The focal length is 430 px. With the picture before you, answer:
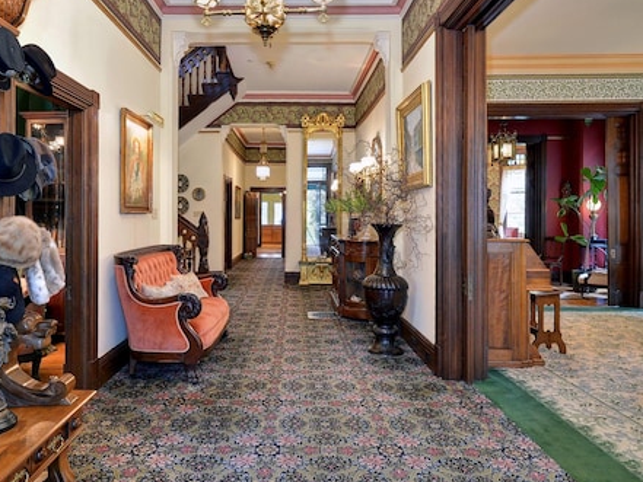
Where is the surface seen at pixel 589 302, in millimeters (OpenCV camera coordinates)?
(4202, 947, 7350)

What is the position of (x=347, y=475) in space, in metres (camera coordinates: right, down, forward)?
(0.12, 1.18, 2.28)

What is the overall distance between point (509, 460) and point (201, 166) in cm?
811

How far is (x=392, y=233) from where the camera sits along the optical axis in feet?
14.1

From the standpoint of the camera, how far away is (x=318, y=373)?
373cm

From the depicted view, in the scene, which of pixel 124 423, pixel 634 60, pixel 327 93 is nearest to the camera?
pixel 124 423

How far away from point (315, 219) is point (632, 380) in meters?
6.40

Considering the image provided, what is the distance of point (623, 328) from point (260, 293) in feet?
16.5

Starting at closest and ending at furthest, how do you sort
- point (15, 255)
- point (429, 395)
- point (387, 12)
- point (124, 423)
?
point (15, 255), point (124, 423), point (429, 395), point (387, 12)

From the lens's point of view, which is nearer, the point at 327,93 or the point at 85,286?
the point at 85,286

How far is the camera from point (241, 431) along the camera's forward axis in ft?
8.77

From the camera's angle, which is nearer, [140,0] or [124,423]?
[124,423]

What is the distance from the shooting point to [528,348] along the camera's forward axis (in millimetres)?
4095

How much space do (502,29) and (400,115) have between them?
6.14 ft

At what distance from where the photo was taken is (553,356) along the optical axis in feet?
14.7

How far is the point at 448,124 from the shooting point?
11.9 feet

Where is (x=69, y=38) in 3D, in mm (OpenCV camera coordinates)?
(-1687, -1356, 2694)

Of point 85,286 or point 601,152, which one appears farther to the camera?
point 601,152

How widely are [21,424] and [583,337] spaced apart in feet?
17.8

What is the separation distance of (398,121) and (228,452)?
12.0 ft

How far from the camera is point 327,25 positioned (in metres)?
4.70

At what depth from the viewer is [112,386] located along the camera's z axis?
332cm

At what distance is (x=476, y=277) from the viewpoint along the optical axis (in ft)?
11.8
